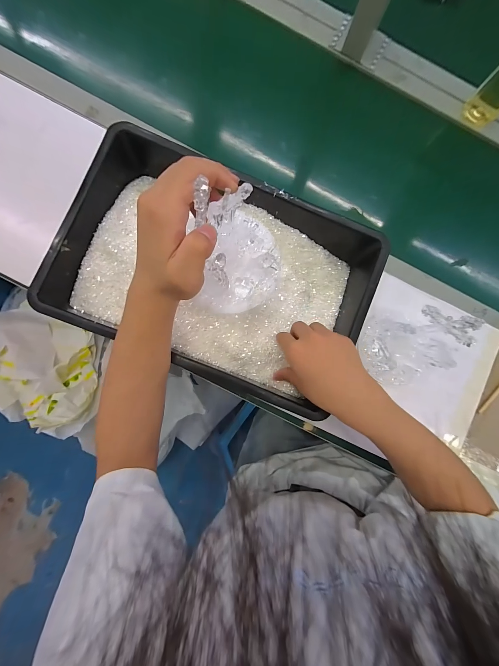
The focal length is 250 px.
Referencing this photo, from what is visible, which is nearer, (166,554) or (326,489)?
(166,554)

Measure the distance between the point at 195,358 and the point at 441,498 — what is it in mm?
353

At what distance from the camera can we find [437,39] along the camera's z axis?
65.2cm

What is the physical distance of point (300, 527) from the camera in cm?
30.6

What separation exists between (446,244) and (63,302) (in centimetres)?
135.1

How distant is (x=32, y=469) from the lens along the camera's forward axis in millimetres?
1396

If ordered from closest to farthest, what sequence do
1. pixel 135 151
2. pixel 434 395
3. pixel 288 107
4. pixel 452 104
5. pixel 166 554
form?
pixel 166 554 < pixel 135 151 < pixel 434 395 < pixel 452 104 < pixel 288 107

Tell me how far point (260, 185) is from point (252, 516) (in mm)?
445

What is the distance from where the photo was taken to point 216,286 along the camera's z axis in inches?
11.40

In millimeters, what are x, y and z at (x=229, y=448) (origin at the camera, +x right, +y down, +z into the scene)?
(-72, 410, 893)

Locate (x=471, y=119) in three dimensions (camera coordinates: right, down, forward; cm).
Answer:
(43.6, -41.9, 49.4)

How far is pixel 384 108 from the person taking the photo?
2.006 feet

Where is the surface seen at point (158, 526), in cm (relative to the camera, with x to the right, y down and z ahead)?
(-10.5, 22.5, 29.3)

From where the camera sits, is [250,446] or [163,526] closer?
[163,526]

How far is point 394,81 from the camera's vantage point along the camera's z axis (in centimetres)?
47.9

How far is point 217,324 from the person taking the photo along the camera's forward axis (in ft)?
1.159

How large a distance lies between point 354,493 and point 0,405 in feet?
2.852

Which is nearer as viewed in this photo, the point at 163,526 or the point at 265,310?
the point at 163,526

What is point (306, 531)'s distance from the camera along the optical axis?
299 millimetres

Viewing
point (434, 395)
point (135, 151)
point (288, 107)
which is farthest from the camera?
point (288, 107)

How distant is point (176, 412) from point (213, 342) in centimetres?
48.5

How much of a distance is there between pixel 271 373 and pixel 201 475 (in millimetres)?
981

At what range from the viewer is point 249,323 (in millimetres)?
372
